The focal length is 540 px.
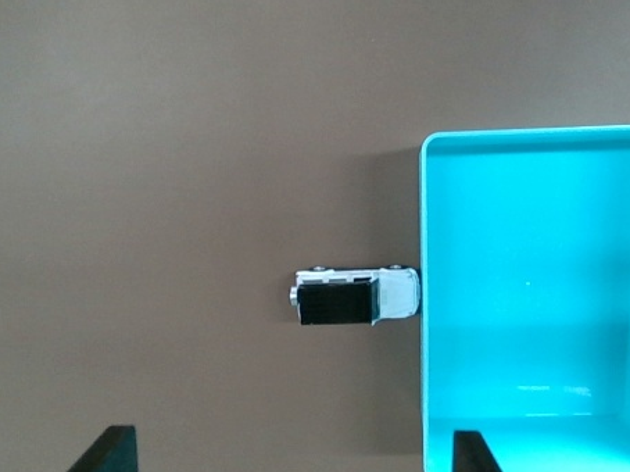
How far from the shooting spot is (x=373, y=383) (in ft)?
1.915

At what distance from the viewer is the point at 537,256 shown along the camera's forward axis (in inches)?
21.60

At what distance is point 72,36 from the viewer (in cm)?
54.5

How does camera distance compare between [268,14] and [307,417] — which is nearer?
[268,14]

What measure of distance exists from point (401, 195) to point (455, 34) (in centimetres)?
16.5

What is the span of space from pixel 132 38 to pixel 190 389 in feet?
1.228

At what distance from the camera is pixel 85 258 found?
58.2cm

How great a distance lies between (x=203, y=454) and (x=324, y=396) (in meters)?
0.156

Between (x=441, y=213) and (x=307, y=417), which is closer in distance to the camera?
(x=441, y=213)

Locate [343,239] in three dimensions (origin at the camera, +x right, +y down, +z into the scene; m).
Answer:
(0.030, 0.004, 0.561)

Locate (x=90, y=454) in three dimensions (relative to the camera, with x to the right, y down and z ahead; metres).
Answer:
(-0.055, 0.054, 0.132)

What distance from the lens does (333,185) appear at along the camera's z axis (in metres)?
0.552

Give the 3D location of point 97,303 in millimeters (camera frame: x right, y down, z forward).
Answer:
(-235, 73, 589)

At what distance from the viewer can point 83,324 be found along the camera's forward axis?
1.949 ft

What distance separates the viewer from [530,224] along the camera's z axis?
544 mm

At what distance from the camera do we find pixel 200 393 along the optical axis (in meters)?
0.599

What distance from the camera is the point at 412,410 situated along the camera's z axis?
1.921 feet

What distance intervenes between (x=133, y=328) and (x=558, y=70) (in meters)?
0.515

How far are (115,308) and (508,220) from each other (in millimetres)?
428

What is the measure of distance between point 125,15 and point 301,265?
0.305m

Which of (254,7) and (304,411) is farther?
(304,411)
